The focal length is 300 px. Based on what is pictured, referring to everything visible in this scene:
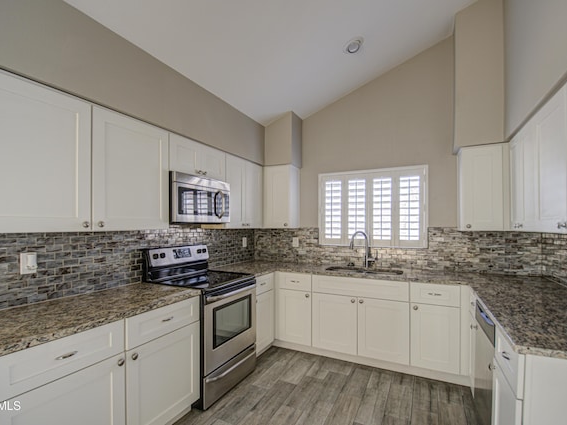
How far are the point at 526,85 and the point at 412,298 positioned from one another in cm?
184

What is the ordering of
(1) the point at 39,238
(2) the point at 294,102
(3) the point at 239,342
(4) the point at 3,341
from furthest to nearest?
(2) the point at 294,102 > (3) the point at 239,342 > (1) the point at 39,238 > (4) the point at 3,341

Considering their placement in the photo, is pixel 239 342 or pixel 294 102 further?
pixel 294 102

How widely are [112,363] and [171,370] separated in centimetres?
48

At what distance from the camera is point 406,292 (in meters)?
2.82

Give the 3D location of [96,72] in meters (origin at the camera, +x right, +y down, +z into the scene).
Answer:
(-1.15, -0.86, 1.80)

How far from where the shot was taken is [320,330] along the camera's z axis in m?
3.16

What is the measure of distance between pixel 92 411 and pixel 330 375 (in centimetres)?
198

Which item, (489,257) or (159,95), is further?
(489,257)

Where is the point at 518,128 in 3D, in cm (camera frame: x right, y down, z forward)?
(179, -64, 239)

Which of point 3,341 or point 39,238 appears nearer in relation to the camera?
point 3,341

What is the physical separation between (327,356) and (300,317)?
0.47 meters

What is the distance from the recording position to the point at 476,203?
2.81 metres

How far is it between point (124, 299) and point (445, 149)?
326 cm

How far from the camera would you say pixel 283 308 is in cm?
332

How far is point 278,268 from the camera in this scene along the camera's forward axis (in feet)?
11.0

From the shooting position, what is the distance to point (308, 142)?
388 centimetres

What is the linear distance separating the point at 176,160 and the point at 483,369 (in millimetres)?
2641

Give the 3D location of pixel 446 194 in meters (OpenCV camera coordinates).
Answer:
(1.69, -0.19, 3.21)

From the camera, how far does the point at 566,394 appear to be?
4.09 feet

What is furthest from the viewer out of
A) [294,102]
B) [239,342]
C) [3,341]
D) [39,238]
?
[294,102]

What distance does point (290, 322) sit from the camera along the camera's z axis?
10.8 ft

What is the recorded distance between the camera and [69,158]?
1.68 m
